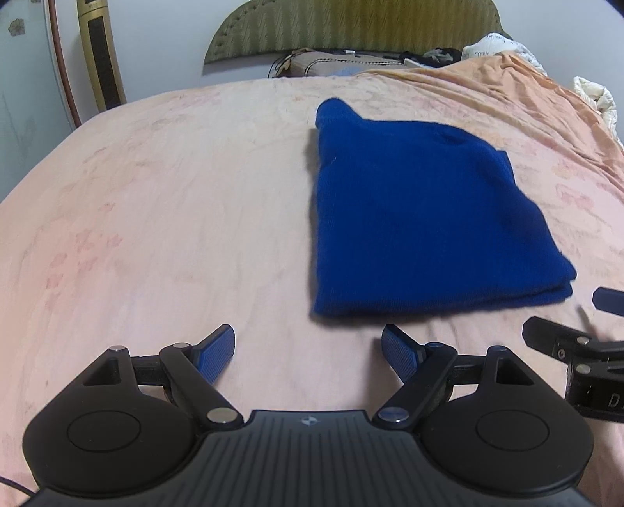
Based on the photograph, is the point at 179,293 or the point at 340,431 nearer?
the point at 340,431

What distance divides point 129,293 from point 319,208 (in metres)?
0.157

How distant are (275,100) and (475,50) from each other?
69.5 centimetres

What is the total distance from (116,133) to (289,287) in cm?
48.8

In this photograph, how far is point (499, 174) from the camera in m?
0.230

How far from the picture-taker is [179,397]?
0.234ft

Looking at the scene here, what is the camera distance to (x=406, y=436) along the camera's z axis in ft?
0.176

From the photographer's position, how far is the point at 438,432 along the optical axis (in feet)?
0.176

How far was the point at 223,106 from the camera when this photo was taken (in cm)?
45.5

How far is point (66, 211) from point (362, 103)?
0.483m

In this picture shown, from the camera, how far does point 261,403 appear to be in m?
0.141

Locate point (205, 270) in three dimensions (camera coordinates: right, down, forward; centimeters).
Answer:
(-7.7, 0.8, 20.5)

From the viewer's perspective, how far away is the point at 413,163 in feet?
0.798

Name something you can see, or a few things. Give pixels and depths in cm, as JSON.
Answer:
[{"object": "blue sweater", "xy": [410, 218], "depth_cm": 19.9}, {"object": "pink bed", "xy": [156, 195], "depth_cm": 27.2}]

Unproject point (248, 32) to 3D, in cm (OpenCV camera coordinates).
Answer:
(-28.6, -105.5, 102.8)

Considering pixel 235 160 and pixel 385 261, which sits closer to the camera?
pixel 385 261

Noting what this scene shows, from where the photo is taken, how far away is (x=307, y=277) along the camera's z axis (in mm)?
201
